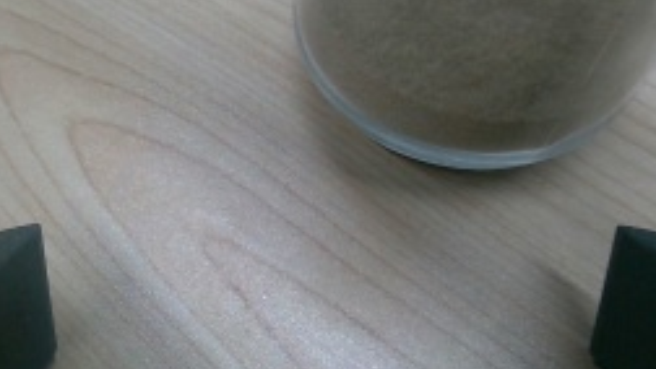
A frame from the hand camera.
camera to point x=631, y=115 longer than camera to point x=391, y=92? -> yep
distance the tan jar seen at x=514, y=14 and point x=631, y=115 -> around 47 mm
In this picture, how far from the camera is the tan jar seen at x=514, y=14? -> around 64 mm
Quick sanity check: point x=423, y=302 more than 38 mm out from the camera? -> yep
